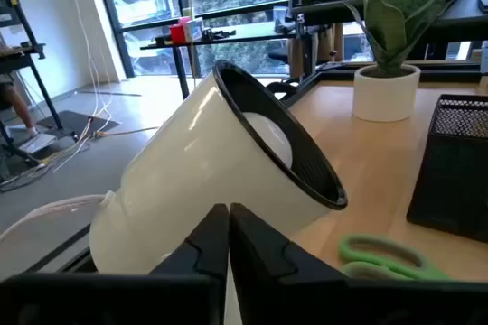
Q1. Please report the distance between the lens and the green-handled scissors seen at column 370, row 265. Answer in cm. Use a full sentence.
A1. The estimated depth of the green-handled scissors from the camera is 25.4 cm.

Q2. As seen by the hand camera, should the hand move up or down to line up on the green-handled scissors? Use a full sentence.
A2. In this camera frame, the fingers aim at the green-handled scissors once they move down.

Q3. left/right distance from the fingertips to the green-handled scissors
Answer in cm. Use a full sentence.
A3. The left/right displacement of the green-handled scissors relative to the tool tip is 13.8 cm to the right.

